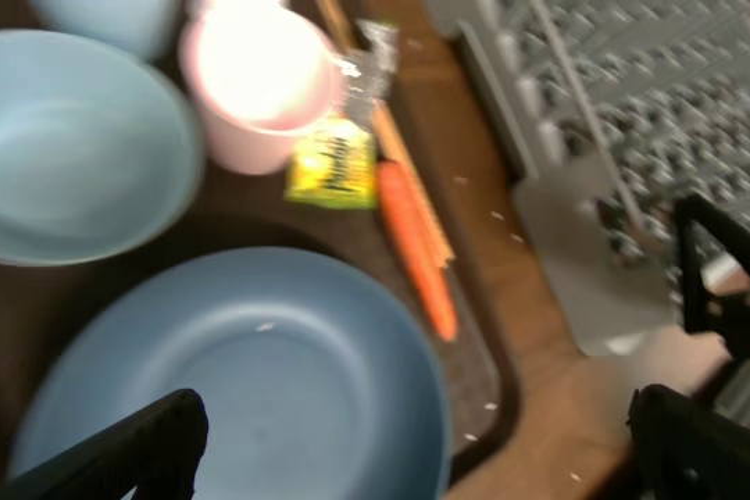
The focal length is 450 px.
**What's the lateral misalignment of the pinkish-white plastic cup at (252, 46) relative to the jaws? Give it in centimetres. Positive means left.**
+9.1

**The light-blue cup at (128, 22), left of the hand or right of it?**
left

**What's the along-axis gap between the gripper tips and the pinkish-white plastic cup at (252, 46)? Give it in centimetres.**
19.8

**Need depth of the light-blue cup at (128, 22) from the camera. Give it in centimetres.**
23.7

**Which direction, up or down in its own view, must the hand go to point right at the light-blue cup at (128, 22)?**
up

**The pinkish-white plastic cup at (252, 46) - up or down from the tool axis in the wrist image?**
up

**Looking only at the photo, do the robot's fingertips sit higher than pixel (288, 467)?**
yes

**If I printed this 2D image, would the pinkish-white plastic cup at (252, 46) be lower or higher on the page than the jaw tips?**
higher

